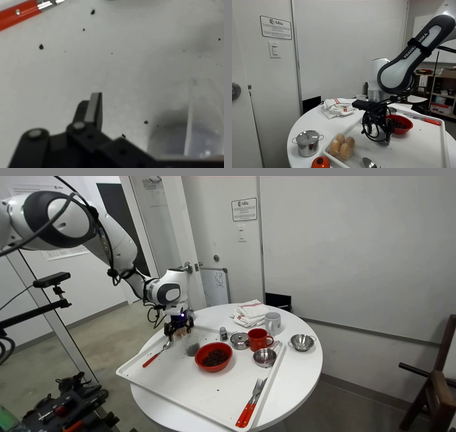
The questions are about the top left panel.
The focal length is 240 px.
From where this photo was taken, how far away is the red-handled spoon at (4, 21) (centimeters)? It's roughly 22.3 centimeters from the lens.
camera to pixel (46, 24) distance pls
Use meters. Roughly 0.226 meters from the viewpoint.
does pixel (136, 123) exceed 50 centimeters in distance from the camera No.
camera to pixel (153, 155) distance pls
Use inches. It's roughly 9.0 inches from the lens.
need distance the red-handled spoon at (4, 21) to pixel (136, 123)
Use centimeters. Looks like 15.4 centimeters.
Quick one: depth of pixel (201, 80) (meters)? 0.213 meters.
